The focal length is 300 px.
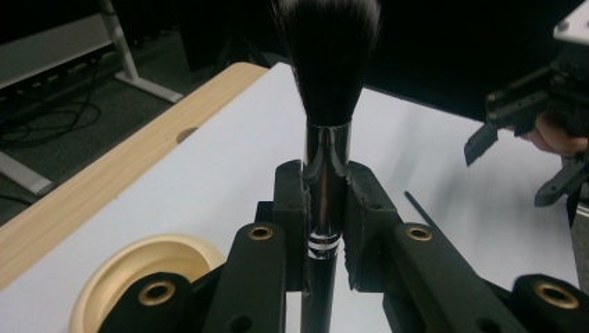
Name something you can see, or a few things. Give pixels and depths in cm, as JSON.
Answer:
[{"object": "large black makeup brush", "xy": [327, 104], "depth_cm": 7.9}]

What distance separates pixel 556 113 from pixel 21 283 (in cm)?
52.3

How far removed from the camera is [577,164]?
8.85 inches

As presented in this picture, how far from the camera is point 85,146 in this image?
1.374 metres

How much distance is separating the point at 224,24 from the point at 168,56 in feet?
2.196

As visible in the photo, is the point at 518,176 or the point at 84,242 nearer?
the point at 84,242

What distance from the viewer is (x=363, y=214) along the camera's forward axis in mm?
78

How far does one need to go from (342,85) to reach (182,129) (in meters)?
0.456

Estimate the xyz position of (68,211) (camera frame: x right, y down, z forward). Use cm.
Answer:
(-28.1, 5.6, 37.1)

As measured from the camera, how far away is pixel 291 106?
508mm

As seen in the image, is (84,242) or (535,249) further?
(535,249)

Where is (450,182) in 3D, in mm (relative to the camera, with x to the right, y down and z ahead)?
(211, 21, 405)

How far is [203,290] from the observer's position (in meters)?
0.064

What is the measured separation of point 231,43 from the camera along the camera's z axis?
1.534 m

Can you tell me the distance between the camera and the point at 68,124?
4.822 ft

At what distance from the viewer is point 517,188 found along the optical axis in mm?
403

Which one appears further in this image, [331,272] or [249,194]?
[249,194]

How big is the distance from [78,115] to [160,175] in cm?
148.0
